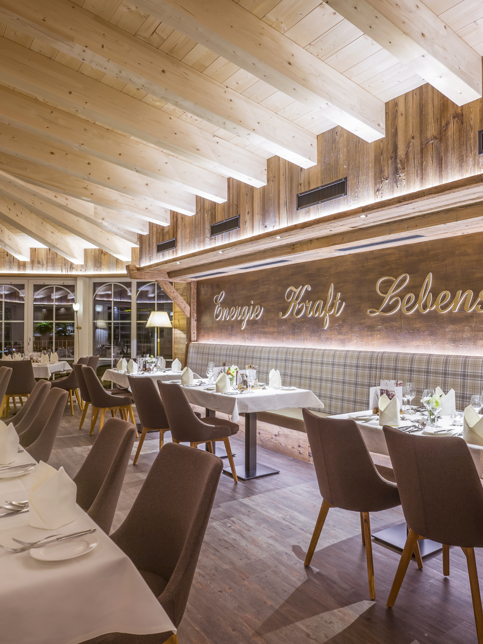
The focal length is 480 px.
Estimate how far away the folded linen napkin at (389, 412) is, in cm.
290.3
